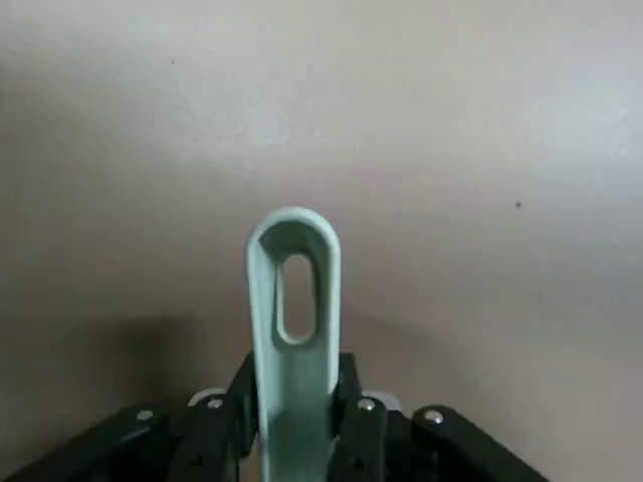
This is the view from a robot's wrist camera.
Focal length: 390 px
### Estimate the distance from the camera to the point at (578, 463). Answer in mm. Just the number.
227

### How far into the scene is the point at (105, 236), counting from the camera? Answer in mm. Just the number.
229

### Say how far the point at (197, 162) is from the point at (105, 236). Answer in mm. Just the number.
70

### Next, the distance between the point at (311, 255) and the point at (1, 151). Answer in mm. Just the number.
218

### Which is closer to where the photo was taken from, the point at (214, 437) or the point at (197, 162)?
point at (214, 437)

